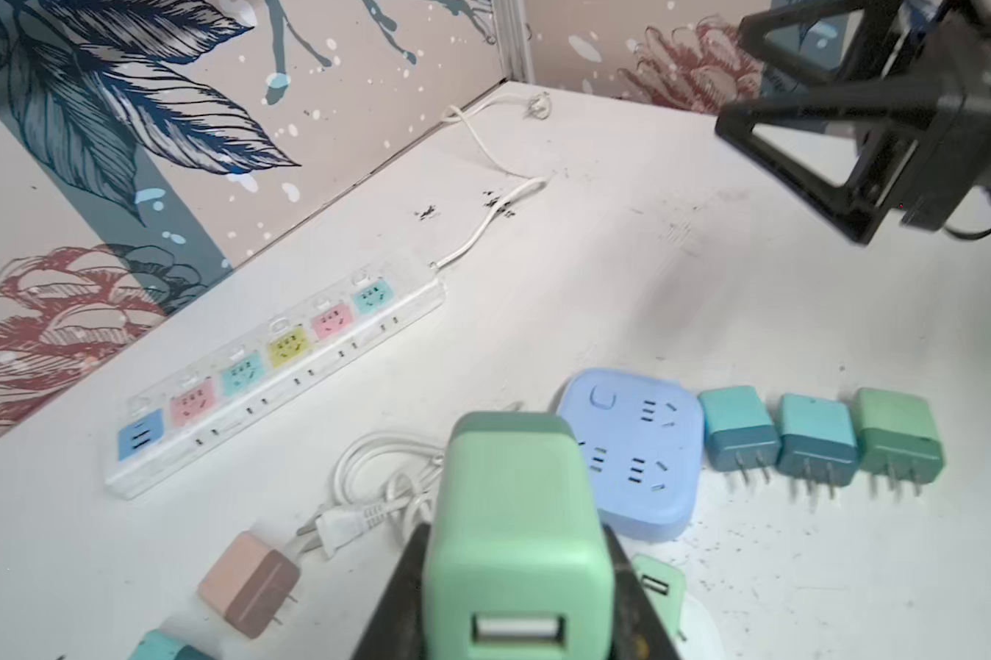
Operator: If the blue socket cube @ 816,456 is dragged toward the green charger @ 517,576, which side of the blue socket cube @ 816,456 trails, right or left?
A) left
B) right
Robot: B
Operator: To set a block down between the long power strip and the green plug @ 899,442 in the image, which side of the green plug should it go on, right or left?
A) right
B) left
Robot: B
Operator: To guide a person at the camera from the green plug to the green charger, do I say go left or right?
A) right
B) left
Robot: B
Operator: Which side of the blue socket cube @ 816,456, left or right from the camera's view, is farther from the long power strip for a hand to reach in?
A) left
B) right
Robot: B
